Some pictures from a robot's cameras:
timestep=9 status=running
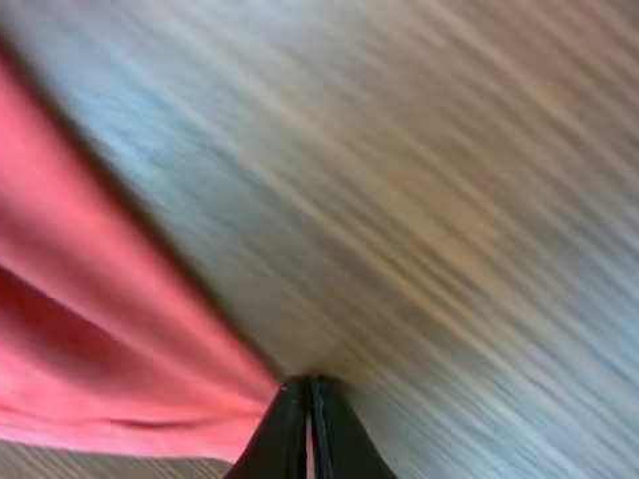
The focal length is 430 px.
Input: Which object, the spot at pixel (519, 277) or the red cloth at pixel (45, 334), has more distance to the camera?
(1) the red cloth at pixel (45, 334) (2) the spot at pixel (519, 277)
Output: 1
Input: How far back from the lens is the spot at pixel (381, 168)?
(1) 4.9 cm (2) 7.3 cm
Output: 2
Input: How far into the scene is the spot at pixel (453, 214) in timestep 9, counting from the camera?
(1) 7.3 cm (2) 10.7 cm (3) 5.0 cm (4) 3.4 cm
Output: 1
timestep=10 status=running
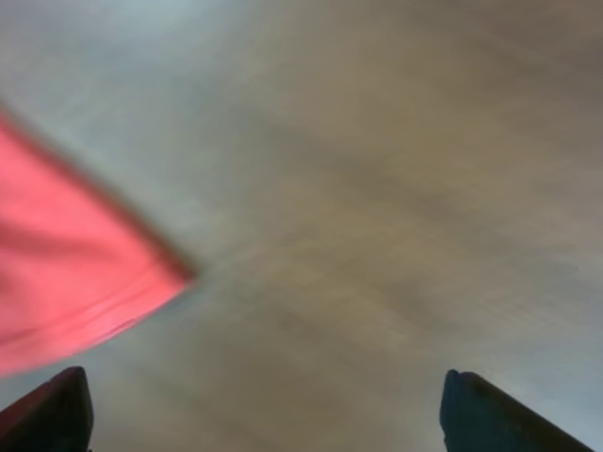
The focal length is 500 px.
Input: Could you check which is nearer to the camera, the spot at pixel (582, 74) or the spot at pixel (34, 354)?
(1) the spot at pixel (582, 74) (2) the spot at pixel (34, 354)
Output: 1
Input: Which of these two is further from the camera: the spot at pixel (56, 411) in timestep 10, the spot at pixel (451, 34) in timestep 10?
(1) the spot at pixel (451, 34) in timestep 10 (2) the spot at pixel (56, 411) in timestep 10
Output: 1
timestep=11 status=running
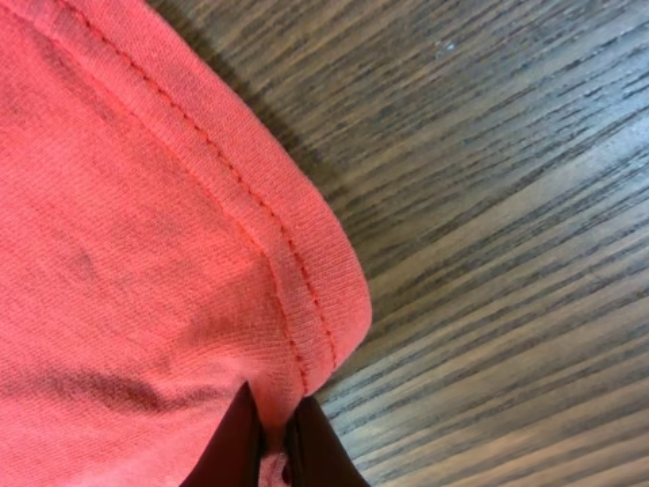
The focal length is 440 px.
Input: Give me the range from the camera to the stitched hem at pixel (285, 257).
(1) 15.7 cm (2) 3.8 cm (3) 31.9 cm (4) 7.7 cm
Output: 4
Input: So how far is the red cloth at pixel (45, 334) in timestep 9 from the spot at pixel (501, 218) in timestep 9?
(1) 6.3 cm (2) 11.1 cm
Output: 2
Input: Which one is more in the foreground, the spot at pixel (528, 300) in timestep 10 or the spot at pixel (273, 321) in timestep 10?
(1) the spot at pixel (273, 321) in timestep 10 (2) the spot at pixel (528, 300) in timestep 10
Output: 2
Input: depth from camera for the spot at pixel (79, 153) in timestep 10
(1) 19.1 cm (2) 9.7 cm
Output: 1
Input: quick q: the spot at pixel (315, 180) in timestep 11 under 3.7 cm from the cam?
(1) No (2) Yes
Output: 1
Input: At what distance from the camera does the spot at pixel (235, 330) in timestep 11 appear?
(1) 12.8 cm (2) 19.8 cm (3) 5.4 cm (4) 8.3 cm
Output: 4
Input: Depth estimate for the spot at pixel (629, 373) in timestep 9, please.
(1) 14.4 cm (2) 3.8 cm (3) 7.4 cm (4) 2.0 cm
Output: 3
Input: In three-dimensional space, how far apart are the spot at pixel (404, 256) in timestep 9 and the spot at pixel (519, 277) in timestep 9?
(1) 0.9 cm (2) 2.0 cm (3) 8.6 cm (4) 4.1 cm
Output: 2
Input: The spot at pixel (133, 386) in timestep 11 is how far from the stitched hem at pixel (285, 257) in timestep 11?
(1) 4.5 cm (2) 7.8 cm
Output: 1
